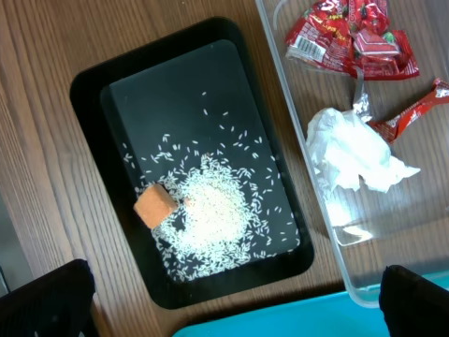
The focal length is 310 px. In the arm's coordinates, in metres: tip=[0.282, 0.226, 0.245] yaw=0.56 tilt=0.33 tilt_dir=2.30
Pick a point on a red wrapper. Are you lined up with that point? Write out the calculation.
Red wrapper: at (325, 32)
Going straight down, the gripper lands at: (250, 171)
Gap right in the image ≈ 0.073 m
Gap up in the image ≈ 0.142 m
Image right, in the arm's axes = (cos(yaw), sin(yaw)) = (cos(0.56), sin(0.56)) = (0.847, 0.531)
Image up, in the arm's axes = (-sin(yaw), cos(yaw)) = (-0.531, 0.847)
Move = gap right · image right + gap up · image up = 0.073 · (0.847, 0.531) + 0.142 · (-0.531, 0.847) = (-0.014, 0.159) m
Target = tip + move = (0.282, 0.226) + (-0.014, 0.159) = (0.268, 0.385) m
Length of the move = √((-0.014)² + 0.159²) = 0.160 m
Lined up (within 0.02 m)? 0.160 ≥ 0.02, so no
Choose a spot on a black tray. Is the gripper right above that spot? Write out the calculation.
Black tray: at (121, 88)
Going straight down, the gripper lands at: (250, 171)
Gap right in the image ≈ -0.145 m
Gap up in the image ≈ 0.091 m
Image right, in the arm's axes = (cos(yaw), sin(yaw)) = (cos(0.56), sin(0.56)) = (0.847, 0.531)
Image up, in the arm's axes = (-sin(yaw), cos(yaw)) = (-0.531, 0.847)
Move = gap right · image right + gap up · image up = -0.145 · (0.847, 0.531) + 0.091 · (-0.531, 0.847) = (-0.171, 0.000) m
Target = tip + move = (0.282, 0.226) + (-0.171, 0.000) = (0.111, 0.226) m
Length of the move = √((-0.171)² + 0.000²) = 0.171 m
Lined up (within 0.02 m)? 0.171 ≥ 0.02, so no
